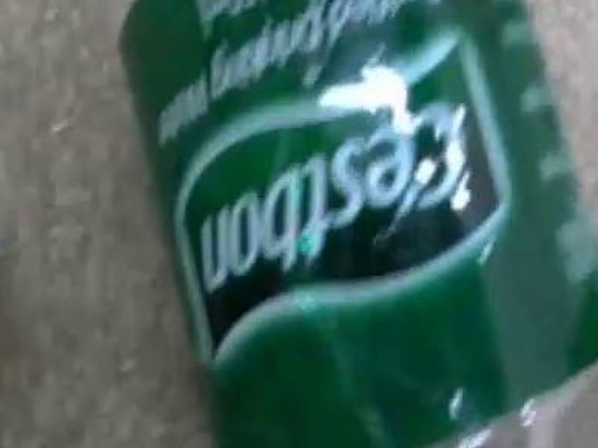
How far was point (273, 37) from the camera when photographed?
0.090 m

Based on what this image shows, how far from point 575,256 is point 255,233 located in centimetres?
4.0

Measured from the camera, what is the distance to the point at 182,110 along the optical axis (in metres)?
0.096

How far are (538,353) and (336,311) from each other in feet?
0.079

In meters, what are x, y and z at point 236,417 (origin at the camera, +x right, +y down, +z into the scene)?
(-0.008, 0.018, 0.095)

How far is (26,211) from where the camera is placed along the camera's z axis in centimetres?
12.6

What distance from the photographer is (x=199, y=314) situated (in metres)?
0.099

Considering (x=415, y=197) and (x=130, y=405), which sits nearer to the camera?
(x=415, y=197)

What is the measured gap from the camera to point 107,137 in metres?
0.136

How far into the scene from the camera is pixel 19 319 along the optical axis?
0.121m

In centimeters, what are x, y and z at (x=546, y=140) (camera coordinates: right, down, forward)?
(3.1, -0.8, 9.8)

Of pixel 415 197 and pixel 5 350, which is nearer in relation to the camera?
pixel 415 197

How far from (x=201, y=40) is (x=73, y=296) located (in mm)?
49

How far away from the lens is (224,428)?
0.099m

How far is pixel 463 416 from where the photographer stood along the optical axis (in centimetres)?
8.7

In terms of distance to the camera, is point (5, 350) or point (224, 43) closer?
point (224, 43)

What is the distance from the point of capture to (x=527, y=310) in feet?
0.296

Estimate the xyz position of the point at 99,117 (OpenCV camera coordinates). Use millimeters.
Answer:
(-37, -15, 136)

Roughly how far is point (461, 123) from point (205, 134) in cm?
3.1

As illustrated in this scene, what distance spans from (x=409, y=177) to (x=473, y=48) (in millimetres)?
15
